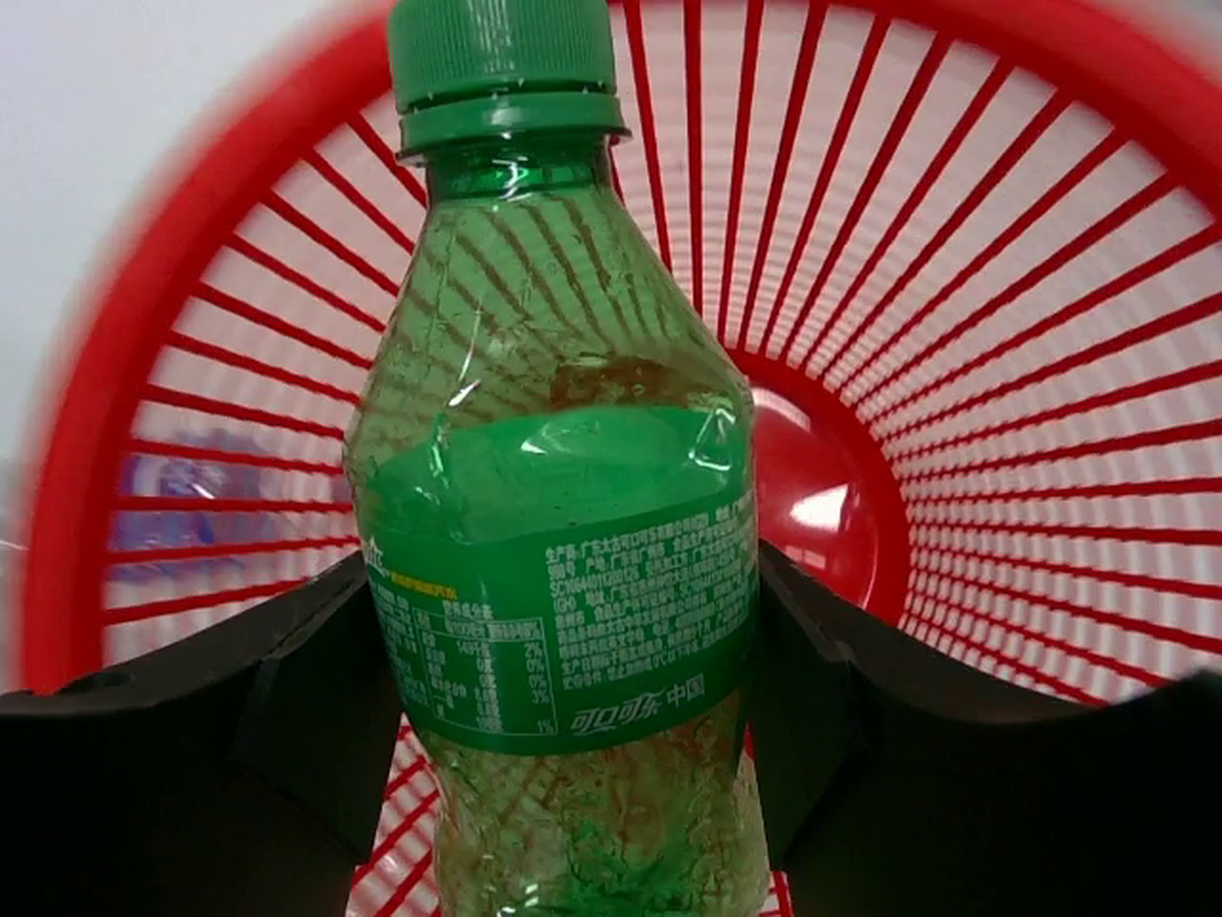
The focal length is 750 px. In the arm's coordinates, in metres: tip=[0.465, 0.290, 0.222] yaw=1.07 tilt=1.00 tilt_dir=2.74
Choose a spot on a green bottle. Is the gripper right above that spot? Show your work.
Green bottle: pixel (552, 554)
Going straight down, the gripper lands at: (579, 553)
Gap right in the picture ≈ 0.007 m (as if seen from straight overhead; perspective puts the point's pixel left of the landing spot)
Gap up in the picture ≈ 0.000 m
Picture right, in the arm's axes = (cos(yaw), sin(yaw)) = (cos(1.07), sin(1.07)) = (0.480, 0.877)
Picture up, in the arm's axes = (-sin(yaw), cos(yaw)) = (-0.877, 0.480)
Move = gap right * picture right + gap up * picture up = 0.007 * (0.480, 0.877) + 0.000 * (-0.877, 0.480) = (0.003, 0.006) m
Goal = tip + move = (0.465, 0.290) + (0.003, 0.006) = (0.468, 0.296) m
Length of the move = sqrt(0.003^2 + 0.006^2) = 0.007 m
Lined up (within 0.02 m)? 0.007 < 0.02, so yes
